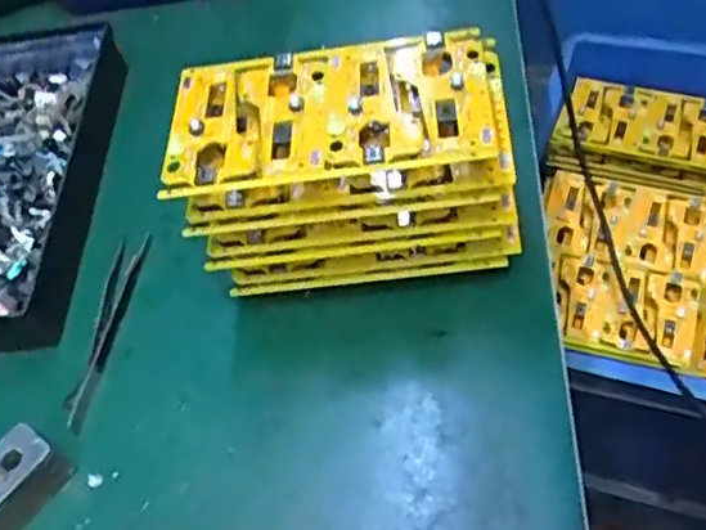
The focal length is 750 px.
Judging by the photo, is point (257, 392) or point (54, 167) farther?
point (54, 167)

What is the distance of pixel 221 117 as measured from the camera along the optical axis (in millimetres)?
335

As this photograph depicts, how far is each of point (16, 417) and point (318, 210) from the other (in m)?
0.193

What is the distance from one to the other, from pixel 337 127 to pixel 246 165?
0.041 m

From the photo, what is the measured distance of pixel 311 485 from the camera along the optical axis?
0.338 m

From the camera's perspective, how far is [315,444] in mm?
348

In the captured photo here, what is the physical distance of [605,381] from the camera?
0.614m

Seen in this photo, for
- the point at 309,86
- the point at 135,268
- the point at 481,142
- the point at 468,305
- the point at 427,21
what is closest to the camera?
the point at 481,142

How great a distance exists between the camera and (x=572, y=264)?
0.631 m

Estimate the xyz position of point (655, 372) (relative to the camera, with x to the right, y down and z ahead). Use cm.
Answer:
(24.1, 8.6, 58.7)

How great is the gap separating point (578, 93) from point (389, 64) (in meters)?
0.438

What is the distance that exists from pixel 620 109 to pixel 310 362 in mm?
466

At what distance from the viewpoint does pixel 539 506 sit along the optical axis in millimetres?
317

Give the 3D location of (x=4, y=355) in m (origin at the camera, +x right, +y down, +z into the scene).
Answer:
(-0.183, 0.048, 0.407)

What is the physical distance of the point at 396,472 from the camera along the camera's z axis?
33.5 cm

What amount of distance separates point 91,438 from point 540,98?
1.551 feet

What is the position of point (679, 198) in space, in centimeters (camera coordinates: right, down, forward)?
(29.3, -5.9, 66.0)

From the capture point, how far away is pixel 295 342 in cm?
37.6

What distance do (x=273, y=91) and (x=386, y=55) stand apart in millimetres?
55

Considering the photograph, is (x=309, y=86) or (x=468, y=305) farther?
(x=468, y=305)

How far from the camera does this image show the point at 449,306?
37.2 centimetres

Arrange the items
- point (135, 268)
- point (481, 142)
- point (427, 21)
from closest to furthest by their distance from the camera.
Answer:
point (481, 142)
point (135, 268)
point (427, 21)

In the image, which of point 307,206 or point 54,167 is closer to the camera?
point 307,206
